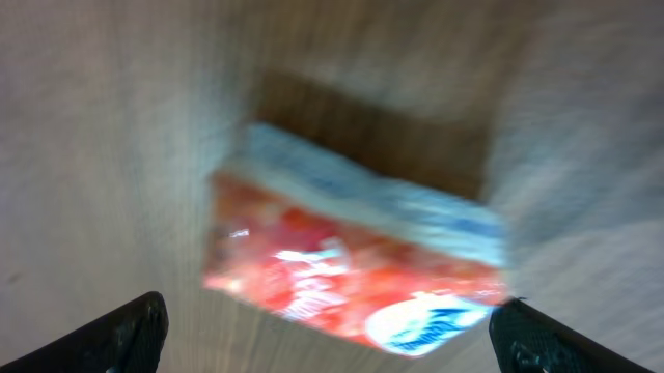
Tell me the distance from the camera to the packet @ (x=354, y=250). No need to be exact. -> 72 millimeters
Compute the real length of the packet @ (x=354, y=250). No need to be exact. -> 68 millimeters
For my lab report, what is the width of the packet @ (x=354, y=250)? No need to be exact. -> 43 millimeters
